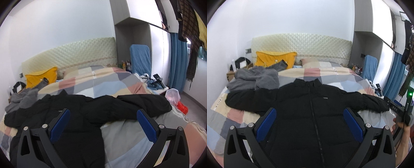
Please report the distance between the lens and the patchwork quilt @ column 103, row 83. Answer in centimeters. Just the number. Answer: 67.5
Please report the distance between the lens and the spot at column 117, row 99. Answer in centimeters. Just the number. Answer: 38.0
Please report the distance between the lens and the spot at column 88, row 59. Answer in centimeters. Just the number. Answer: 114.5
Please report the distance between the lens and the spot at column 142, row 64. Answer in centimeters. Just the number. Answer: 93.2
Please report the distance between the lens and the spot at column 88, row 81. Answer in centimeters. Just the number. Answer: 75.5
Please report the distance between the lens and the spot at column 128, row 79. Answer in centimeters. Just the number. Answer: 69.0
